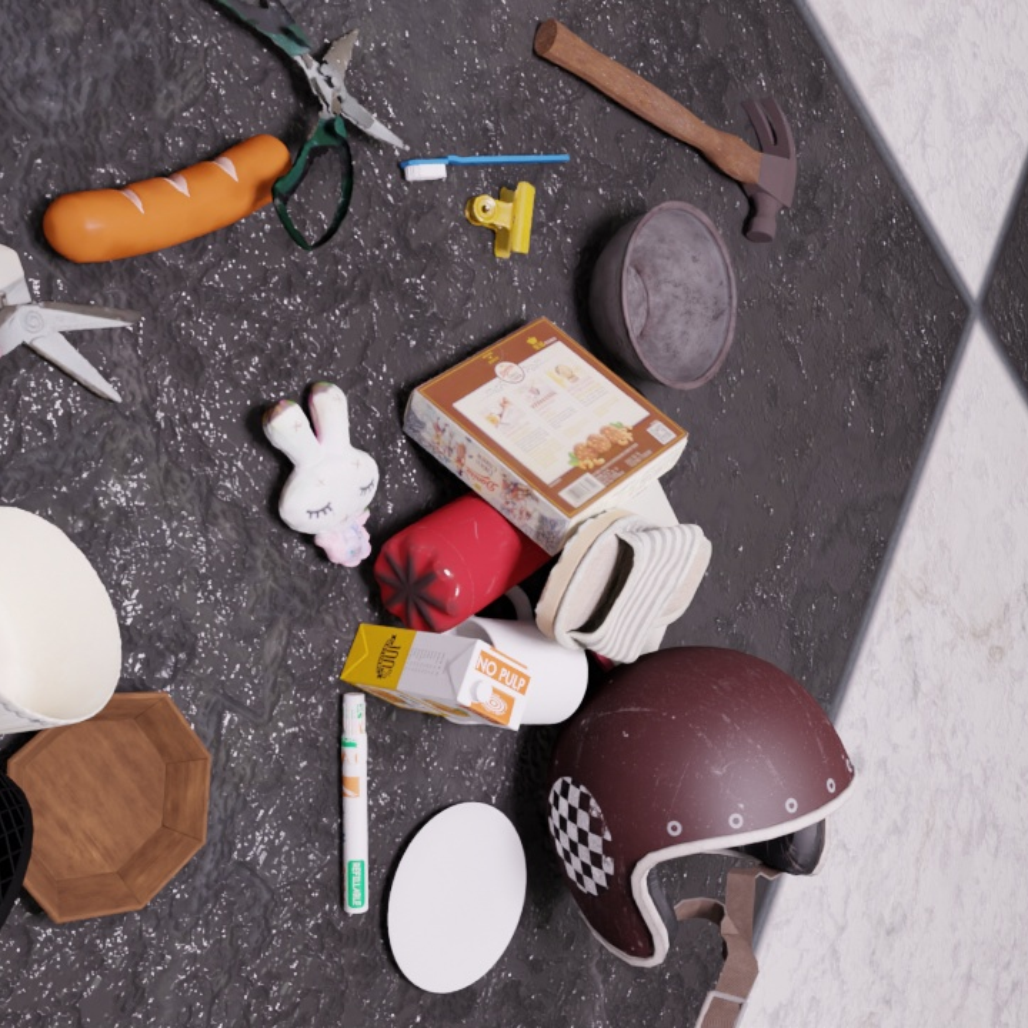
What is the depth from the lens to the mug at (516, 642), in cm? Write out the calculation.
Edge pixels: (471, 616), (560, 722)
Actual span parallel to the image plane: about 9.9 cm
Span in pixels = sqrt((560 - 471)^2 + (722 - 616)^2) = 138 px
Focal length: about 1310 px
Distance = focal length * actual span / span in pixels = 1310 * 9.9 / 138 = 94.0 cm
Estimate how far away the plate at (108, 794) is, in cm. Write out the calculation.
Edge pixels: (117, 693), (117, 914)
Actual span parallel to the image plane: about 12.5 cm
Span in pixels = 914 - 693 = 221 px
Distance = focal length * actual span / span in pixels = 1310 * 12.5 / 221 = 74.1 cm
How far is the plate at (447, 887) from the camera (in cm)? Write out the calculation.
Edge pixels: (456, 804), (456, 992)
Actual span parallel to the image plane: about 13.6 cm
Span in pixels = 992 - 804 = 188 px
Distance = focal length * actual span / span in pixels = 1310 * 13.6 / 188 = 94.8 cm
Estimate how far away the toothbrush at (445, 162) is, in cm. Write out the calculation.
Edge pixels: (402, 171), (569, 155)
Actual span parallel to the image plane: about 12.1 cm
Span in pixels = sqrt((569 - 402)^2 + (171 - 155)^2) = 168 px
Distance = focal length * actual span / span in pixels = 1310 * 12.1 / 168 = 94.4 cm
